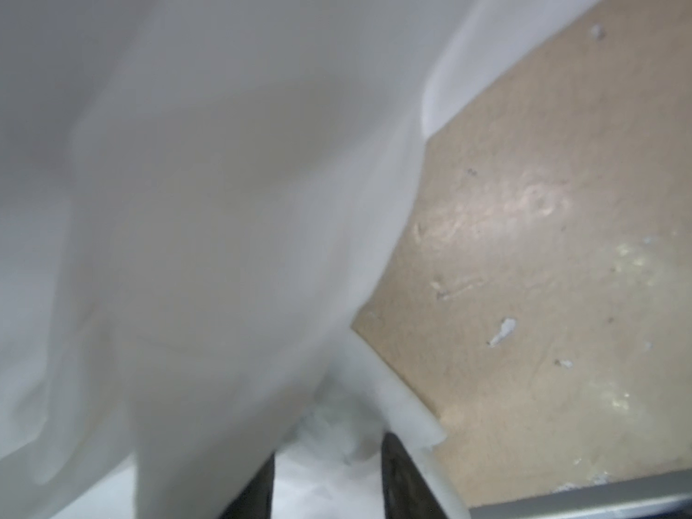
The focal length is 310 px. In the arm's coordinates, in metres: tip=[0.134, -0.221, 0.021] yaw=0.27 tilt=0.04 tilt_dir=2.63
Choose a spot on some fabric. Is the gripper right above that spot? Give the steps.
Fabric: at (64, 99)
Where the gripper would land: (326, 438)
Offset right in the image ≈ -0.055 m
Offset up in the image ≈ 0.089 m
Image right, in the arm's axes = (cos(yaw), sin(yaw)) = (cos(0.27), sin(0.27)) = (0.964, 0.267)
Image up, in the arm's axes = (-sin(yaw), cos(yaw)) = (-0.267, 0.964)
Move = offset right × image right + offset up × image up = -0.055 × (0.964, 0.267) + 0.089 × (-0.267, 0.964) = (-0.077, 0.071) m
Target = tip + move = (0.134, -0.221) + (-0.077, 0.071) = (0.057, -0.150) m
Distance to move = √((-0.077)² + 0.071²) = 0.105 m
Lined up (within 0.02 m)? 0.105 ≥ 0.02, so no
